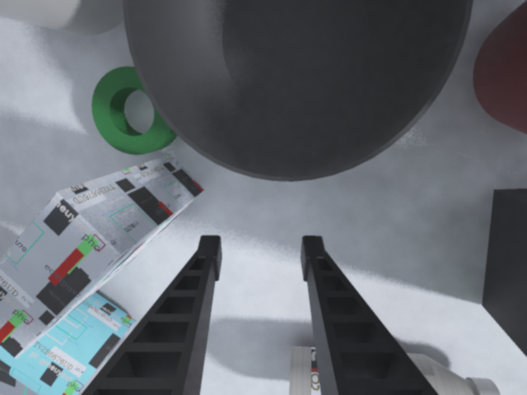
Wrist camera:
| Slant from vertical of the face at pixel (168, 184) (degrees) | 0 |
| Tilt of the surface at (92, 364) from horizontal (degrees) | 44 |
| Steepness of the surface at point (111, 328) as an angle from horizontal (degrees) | 84 |
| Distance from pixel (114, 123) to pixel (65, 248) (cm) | 11 |
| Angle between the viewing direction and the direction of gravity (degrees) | 17 |
